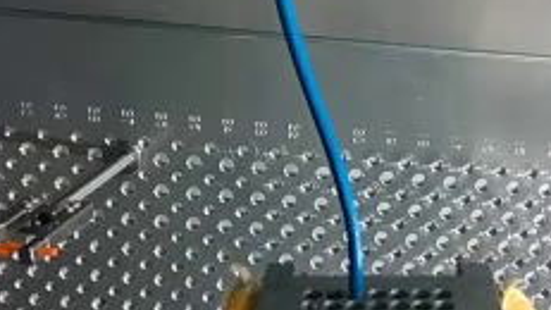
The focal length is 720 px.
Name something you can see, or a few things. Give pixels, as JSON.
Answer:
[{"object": "cable", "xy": [316, 113]}]

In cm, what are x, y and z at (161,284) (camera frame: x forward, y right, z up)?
(47.6, -7.4, -8.5)

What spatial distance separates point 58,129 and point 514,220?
0.286 m

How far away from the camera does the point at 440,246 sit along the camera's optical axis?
450mm

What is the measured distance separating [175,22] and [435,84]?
156 mm

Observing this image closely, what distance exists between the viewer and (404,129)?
0.434 metres

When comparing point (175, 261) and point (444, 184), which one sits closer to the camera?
point (444, 184)

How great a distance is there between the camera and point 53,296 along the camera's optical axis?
48.4cm

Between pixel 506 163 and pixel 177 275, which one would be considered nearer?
pixel 506 163

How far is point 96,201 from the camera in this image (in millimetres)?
466

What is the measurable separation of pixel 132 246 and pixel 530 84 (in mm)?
269

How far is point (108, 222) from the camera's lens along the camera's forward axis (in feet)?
1.538

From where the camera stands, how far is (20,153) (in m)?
0.464

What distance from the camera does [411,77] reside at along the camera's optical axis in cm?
42.6

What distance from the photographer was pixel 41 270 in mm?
482

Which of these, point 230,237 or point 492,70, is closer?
point 492,70

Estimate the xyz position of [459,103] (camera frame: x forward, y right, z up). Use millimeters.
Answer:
(426, 110, 31)

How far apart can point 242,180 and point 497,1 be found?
187 mm
